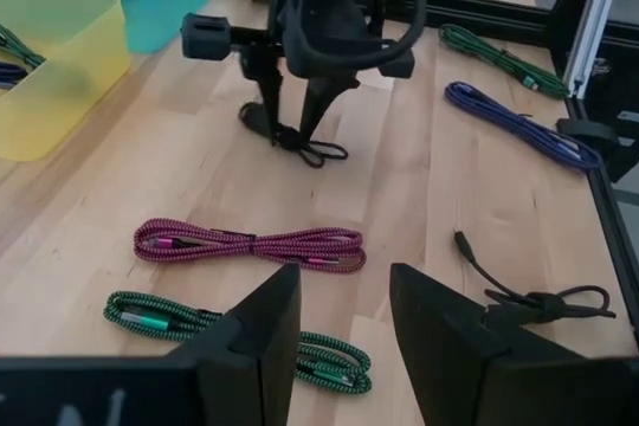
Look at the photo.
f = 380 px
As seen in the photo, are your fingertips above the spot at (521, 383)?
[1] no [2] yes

2

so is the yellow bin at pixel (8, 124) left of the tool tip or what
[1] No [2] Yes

2

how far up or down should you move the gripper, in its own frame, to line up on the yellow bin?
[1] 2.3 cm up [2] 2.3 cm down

1

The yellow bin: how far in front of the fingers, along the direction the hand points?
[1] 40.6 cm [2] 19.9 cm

2

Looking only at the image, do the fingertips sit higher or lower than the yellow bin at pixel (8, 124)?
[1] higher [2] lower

2

